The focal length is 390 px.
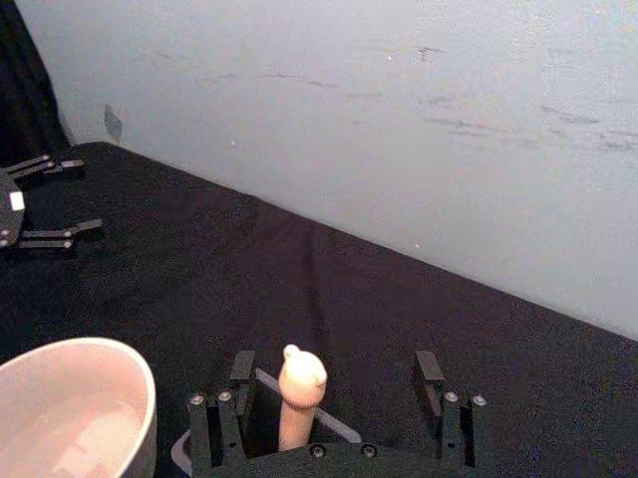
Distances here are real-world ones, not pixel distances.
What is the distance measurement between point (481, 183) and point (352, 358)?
20.1cm

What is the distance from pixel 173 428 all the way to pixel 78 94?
0.732 m

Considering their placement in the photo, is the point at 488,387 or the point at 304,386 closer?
the point at 304,386

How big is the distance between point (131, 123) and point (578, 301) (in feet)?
2.363

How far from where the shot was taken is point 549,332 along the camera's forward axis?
35.3 cm

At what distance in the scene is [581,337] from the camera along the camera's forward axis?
13.66 inches

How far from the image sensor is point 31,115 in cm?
80.9

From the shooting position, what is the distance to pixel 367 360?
33.9cm

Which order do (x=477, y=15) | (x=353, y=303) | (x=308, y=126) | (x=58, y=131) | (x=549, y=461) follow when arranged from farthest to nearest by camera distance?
(x=58, y=131)
(x=308, y=126)
(x=353, y=303)
(x=477, y=15)
(x=549, y=461)

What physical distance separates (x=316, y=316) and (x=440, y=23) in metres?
0.280

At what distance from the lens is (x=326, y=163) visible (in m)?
0.471

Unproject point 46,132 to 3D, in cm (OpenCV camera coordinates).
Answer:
(-58.5, -23.1, 84.2)

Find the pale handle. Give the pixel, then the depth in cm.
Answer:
(300, 393), 14.5 cm

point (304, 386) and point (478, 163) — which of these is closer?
point (304, 386)

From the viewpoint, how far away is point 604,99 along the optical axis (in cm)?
28.1

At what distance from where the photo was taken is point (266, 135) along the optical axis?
1.673 feet

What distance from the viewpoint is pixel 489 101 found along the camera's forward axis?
32.8 centimetres

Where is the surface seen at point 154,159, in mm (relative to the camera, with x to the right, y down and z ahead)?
(-294, -144, 709)
